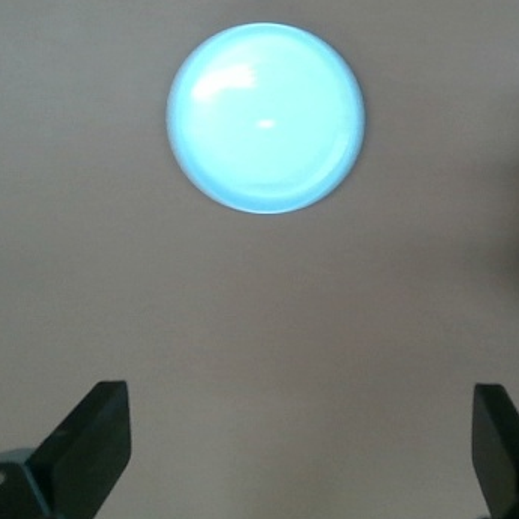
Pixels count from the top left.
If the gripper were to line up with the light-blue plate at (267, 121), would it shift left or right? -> Left.
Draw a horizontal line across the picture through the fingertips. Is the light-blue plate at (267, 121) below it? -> No.
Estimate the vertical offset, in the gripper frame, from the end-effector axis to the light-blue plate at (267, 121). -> Up 10.0 cm.
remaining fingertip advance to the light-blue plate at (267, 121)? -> 42.9 cm.
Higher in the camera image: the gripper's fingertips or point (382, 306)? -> Point (382, 306).
